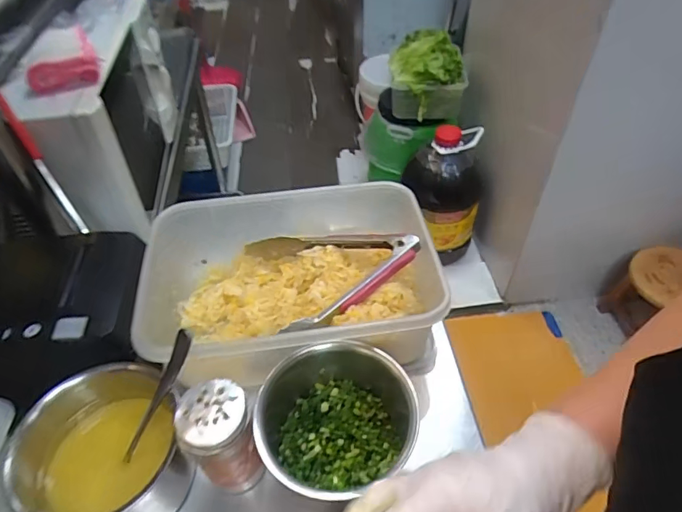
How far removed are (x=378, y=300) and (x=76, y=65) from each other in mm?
506

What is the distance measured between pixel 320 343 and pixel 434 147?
1152 mm

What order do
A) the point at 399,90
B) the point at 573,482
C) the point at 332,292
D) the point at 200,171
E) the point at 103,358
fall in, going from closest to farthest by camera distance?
the point at 573,482, the point at 103,358, the point at 332,292, the point at 399,90, the point at 200,171

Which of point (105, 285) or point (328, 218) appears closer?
point (105, 285)

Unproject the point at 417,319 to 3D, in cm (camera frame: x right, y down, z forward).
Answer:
(7.2, 5.9, 44.1)

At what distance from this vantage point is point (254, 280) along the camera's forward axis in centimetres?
58.7

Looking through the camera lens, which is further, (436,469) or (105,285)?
(105,285)

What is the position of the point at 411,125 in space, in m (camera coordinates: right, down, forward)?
(0.241, -0.446, 1.606)

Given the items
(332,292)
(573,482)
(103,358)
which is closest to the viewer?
(573,482)

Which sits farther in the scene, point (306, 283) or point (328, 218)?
point (328, 218)

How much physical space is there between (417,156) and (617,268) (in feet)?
2.450

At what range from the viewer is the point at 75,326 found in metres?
0.444

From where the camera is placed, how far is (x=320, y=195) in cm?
60.1

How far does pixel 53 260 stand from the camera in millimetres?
606

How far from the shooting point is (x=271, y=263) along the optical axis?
1.996 ft

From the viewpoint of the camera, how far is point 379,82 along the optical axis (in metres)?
1.688

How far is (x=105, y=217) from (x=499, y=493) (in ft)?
2.055

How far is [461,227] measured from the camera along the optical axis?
1600mm

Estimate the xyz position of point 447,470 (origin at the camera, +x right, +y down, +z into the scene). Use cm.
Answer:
(6.9, 13.7, 30.1)

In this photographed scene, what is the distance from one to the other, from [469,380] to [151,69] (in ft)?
4.249

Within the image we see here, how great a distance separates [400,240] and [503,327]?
1.203 metres

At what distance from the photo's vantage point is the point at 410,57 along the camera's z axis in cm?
126.4

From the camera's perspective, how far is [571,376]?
1567 millimetres
